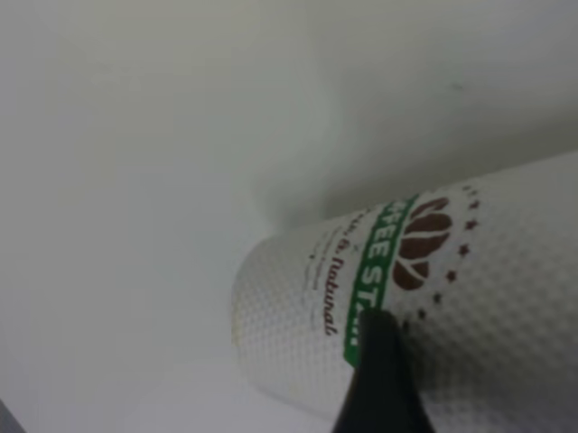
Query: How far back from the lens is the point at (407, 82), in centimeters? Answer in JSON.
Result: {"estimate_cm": 18.3}
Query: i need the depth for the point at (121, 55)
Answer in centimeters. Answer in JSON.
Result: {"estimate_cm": 24.4}
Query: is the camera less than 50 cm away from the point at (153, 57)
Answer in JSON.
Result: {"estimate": true}
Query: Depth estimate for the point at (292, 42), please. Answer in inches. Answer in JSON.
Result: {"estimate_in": 7.8}
